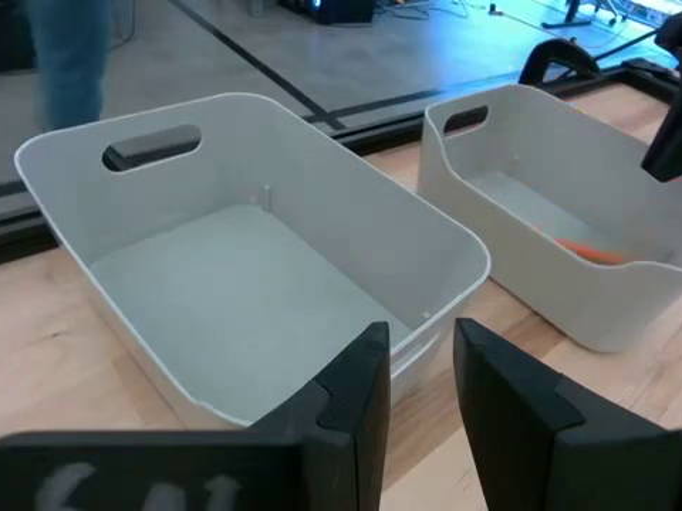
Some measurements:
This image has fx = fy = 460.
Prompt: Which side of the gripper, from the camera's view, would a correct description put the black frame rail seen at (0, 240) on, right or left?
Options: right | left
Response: left

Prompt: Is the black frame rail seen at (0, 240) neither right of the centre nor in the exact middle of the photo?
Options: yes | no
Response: yes

